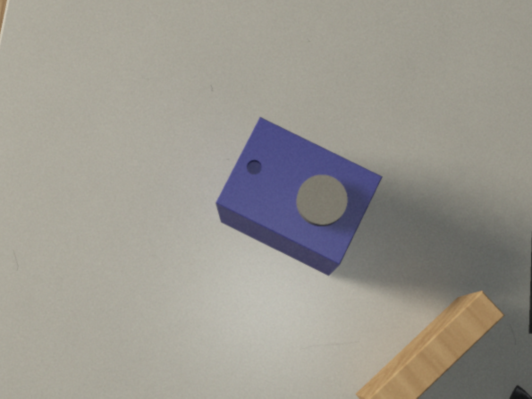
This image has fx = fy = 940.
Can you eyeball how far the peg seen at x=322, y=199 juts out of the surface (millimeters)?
8 millimetres
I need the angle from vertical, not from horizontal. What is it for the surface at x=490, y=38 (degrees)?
90°
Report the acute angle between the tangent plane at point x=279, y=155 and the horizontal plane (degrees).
0°
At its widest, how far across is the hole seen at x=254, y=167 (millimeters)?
8 millimetres
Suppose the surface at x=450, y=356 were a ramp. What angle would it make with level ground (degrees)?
0°
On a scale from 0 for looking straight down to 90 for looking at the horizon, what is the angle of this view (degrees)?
9°
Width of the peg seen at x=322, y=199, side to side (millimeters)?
26 millimetres
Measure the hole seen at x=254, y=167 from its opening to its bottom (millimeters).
5 millimetres
